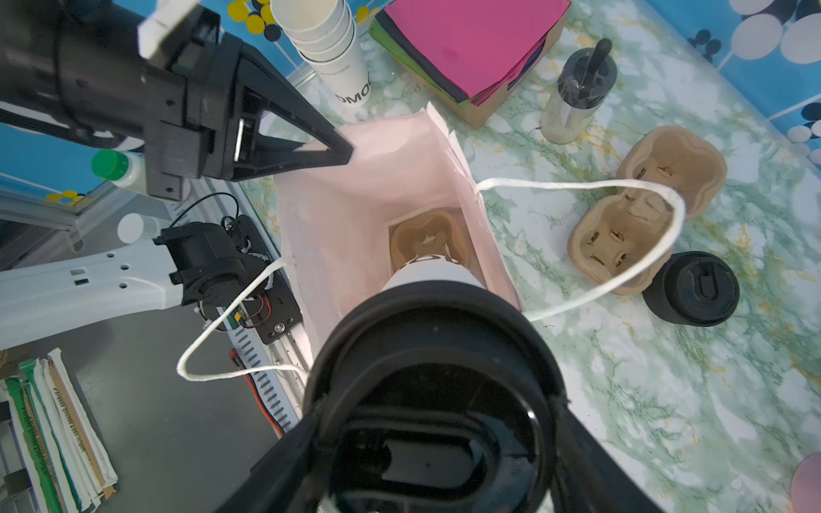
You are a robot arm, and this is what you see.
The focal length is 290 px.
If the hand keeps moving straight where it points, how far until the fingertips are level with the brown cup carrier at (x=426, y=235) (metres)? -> 0.333m
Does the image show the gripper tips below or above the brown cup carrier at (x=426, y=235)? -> below
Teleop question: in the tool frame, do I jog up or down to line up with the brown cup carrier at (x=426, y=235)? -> down
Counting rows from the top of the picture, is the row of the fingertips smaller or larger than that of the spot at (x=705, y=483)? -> smaller
